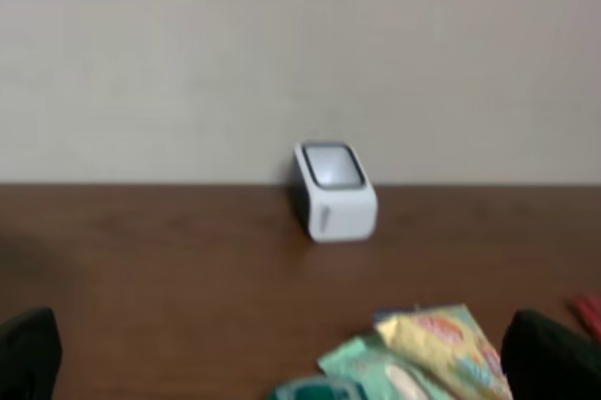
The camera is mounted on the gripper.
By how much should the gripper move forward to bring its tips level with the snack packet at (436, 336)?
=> The snack packet at (436, 336): 19.1 cm.
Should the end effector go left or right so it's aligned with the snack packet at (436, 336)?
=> Right, I think.
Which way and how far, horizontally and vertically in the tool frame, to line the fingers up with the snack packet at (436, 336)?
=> Move 12.0 cm right and 19.5 cm down.
